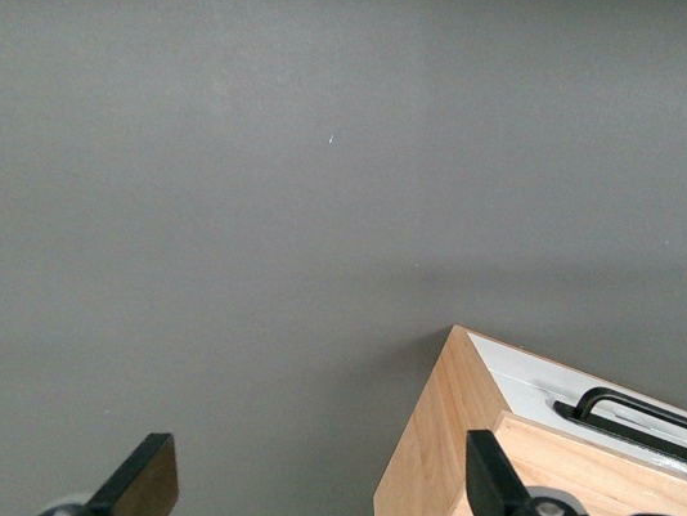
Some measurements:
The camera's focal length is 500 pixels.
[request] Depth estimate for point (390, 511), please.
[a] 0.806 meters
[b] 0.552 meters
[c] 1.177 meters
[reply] [b] 0.552 meters
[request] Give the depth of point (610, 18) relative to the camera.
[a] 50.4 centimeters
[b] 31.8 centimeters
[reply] [a] 50.4 centimeters
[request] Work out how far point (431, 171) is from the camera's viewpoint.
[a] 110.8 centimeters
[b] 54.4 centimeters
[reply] [b] 54.4 centimeters
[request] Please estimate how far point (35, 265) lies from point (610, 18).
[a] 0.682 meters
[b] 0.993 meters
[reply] [a] 0.682 meters
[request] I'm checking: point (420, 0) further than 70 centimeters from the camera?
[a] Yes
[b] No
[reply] [b] No
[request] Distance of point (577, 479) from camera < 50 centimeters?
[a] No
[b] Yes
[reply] [b] Yes
